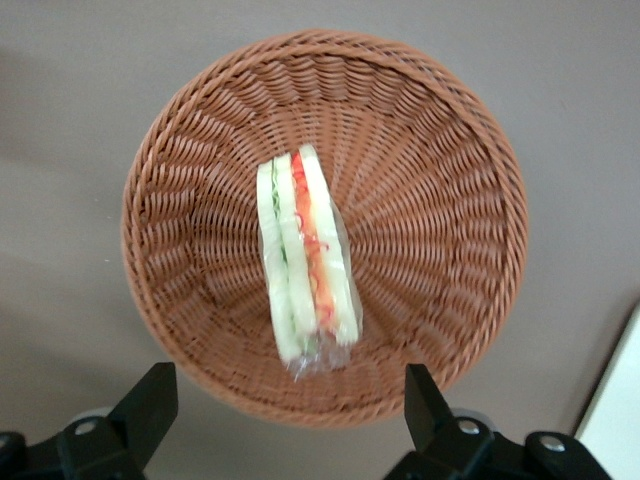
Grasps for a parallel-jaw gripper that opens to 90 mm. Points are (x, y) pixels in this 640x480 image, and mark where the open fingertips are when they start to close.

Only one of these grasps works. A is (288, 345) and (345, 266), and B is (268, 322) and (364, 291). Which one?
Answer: B

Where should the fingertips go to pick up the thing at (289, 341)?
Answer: [[253, 304], [368, 263]]

